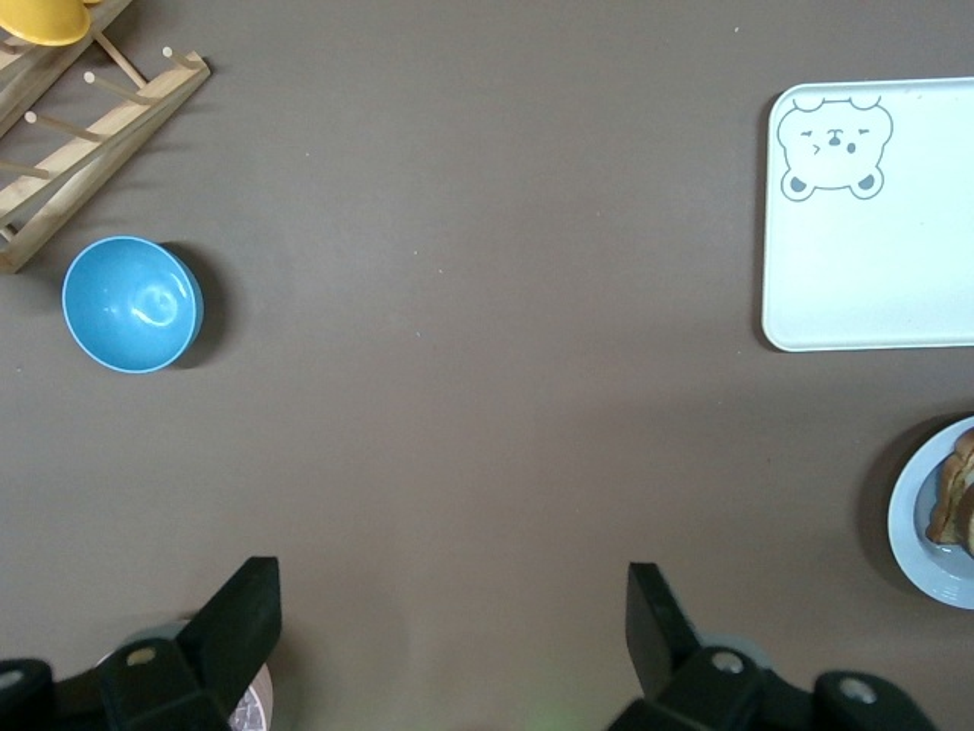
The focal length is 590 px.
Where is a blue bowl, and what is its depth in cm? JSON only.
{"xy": [133, 303], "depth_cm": 61.5}
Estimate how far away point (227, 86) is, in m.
0.597
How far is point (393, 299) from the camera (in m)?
0.628
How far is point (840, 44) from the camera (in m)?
0.583
